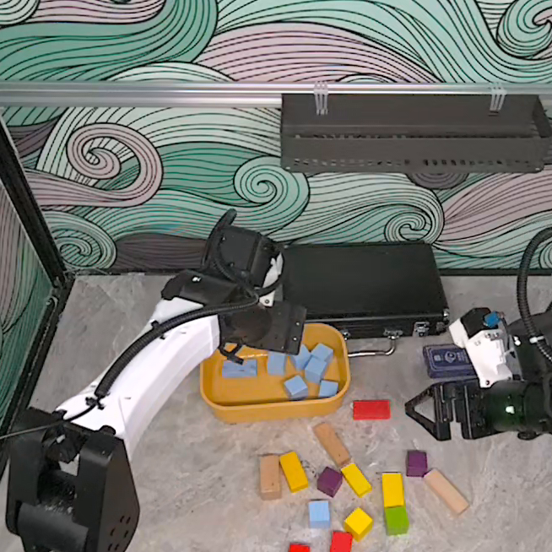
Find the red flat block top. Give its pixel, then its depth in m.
(360, 408), 1.039 m
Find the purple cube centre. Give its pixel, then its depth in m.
(330, 480), 0.931 m
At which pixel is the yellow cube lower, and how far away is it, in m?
(359, 522), 0.884 m
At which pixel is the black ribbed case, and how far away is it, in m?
(326, 280), 1.181 m
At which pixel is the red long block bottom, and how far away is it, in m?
(339, 542), 0.881 m
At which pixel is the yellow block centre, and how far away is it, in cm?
(354, 478), 94.2 cm
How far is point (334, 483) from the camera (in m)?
0.931
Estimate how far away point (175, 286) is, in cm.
64.9
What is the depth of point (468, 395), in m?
0.685
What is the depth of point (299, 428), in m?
1.008
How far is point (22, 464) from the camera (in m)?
0.491
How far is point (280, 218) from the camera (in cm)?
118.4
